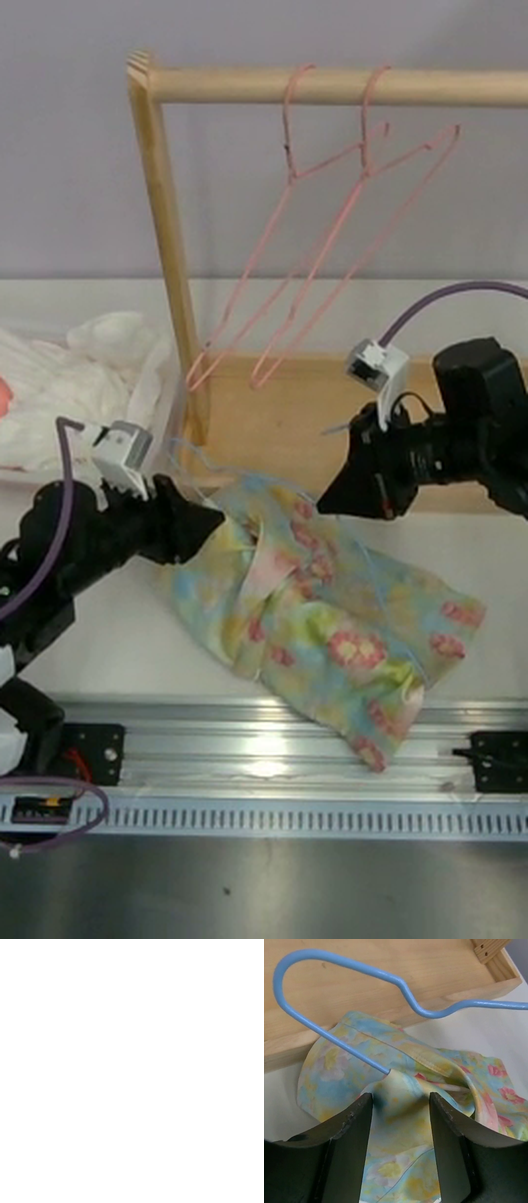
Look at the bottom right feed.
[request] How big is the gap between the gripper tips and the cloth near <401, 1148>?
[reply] 0.046 meters
